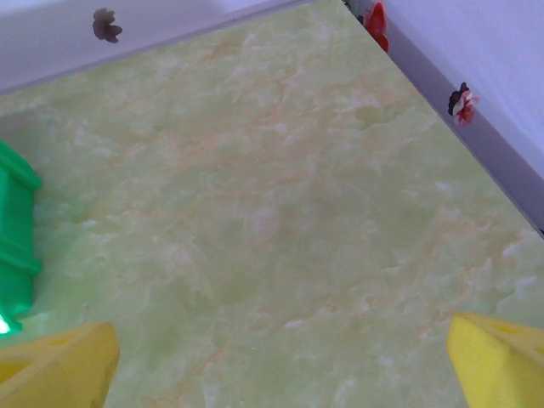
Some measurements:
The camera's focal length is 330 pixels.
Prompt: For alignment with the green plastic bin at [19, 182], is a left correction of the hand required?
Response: Yes.

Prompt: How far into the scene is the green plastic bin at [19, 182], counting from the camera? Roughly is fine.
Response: 297 mm.

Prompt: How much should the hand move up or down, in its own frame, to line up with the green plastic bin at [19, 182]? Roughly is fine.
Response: 34 mm down.

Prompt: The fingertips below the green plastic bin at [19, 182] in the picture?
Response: Yes.

